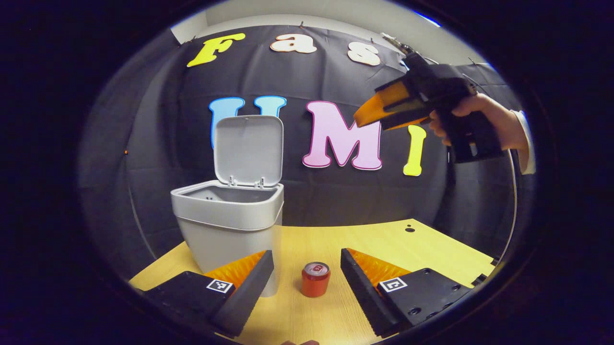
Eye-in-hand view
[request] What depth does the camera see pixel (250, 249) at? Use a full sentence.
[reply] Relative to the camera, pixel (250, 249) sits at a depth of 22.0 cm.
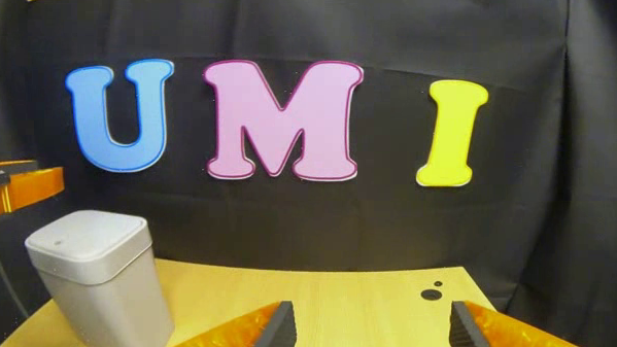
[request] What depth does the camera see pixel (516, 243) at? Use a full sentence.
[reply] Relative to the camera, pixel (516, 243) sits at a depth of 85.2 cm.
